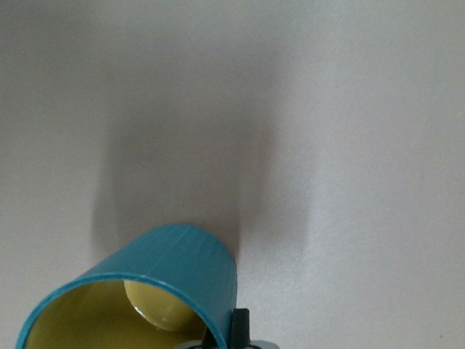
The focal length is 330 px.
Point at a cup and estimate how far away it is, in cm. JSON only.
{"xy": [139, 309], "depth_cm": 20.2}
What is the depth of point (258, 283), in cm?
21.6
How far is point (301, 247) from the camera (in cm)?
21.3
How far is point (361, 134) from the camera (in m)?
0.204
